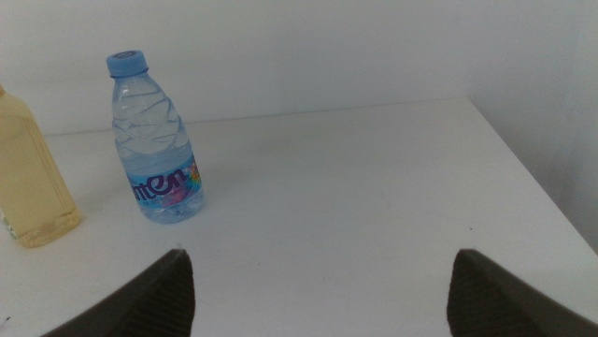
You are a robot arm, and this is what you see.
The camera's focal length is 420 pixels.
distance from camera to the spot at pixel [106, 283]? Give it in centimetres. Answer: 36.0 centimetres
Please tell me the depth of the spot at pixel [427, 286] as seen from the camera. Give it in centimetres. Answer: 31.8 centimetres
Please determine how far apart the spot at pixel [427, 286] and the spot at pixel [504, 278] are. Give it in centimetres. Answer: 23.6 centimetres
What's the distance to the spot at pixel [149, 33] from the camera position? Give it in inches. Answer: 22.7 inches
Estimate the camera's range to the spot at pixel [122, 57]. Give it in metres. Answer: 0.363 metres
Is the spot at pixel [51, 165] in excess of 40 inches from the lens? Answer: no
